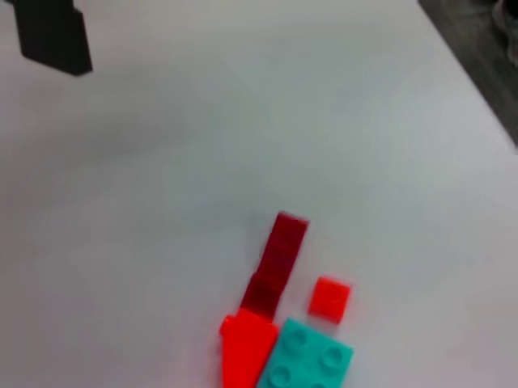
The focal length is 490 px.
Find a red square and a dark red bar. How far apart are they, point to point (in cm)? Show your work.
Red square: pixel (330, 297), depth ~ 21.7 cm
Dark red bar: pixel (279, 259), depth ~ 22.4 cm
Difference in the image plane ~ 2.7 cm
Depth difference = 22.4 - 21.7 = 0.7 cm
Straight-line distance = sqrt(difference in the image plane**2 + depth difference**2) = sqrt(2.7**2 + 0.7**2) = 2.8 cm
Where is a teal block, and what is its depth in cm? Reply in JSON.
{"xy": [307, 363], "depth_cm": 20.2}
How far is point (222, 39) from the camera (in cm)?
30.3
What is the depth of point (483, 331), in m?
0.217
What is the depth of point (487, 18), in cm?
142.3
